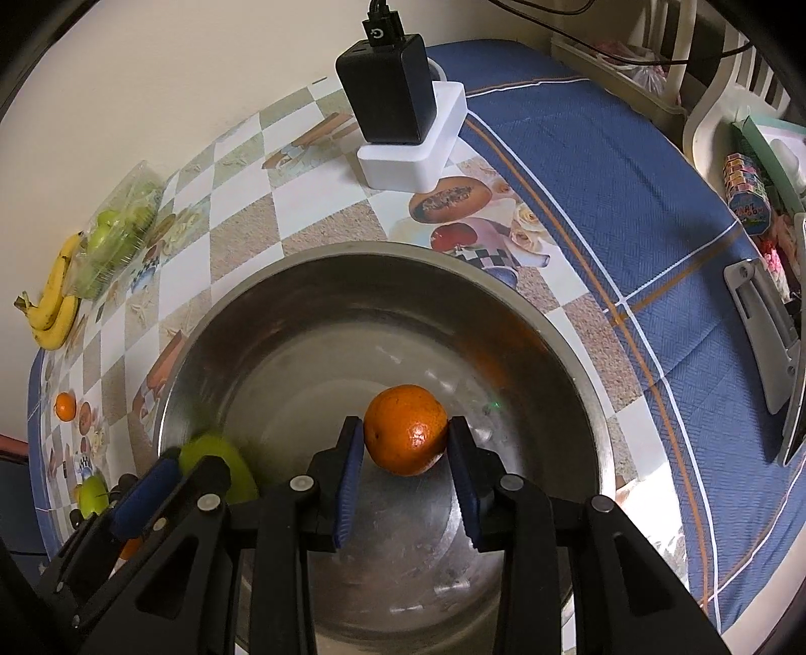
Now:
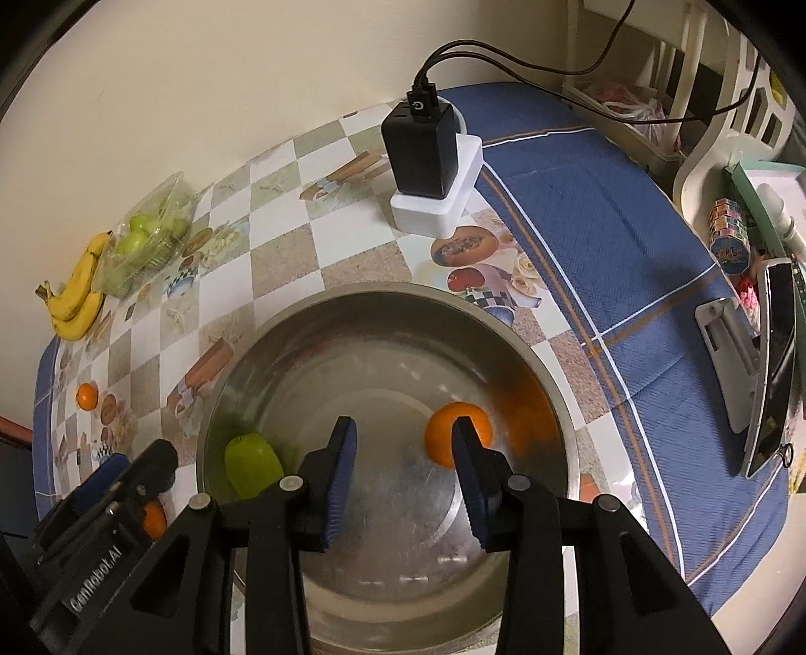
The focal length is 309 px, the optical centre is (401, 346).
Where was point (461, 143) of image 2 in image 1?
[439, 89]
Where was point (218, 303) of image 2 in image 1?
[177, 292]
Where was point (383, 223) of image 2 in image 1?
[352, 183]
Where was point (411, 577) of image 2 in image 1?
[403, 607]
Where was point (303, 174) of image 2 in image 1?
[267, 144]
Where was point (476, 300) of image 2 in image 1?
[468, 260]
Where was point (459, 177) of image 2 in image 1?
[438, 121]
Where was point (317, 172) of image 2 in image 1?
[281, 140]
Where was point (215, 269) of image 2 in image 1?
[175, 255]
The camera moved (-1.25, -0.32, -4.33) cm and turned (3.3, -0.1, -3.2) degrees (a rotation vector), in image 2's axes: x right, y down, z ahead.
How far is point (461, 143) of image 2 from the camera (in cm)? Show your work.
Same point in image 1: (439, 89)
Lens distortion: too large to triangulate
Depth by eye ~ 23.0 cm
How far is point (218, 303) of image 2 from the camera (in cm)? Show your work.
Same point in image 1: (177, 292)
Lens distortion: too large to triangulate
Depth by eye ~ 25.4 cm
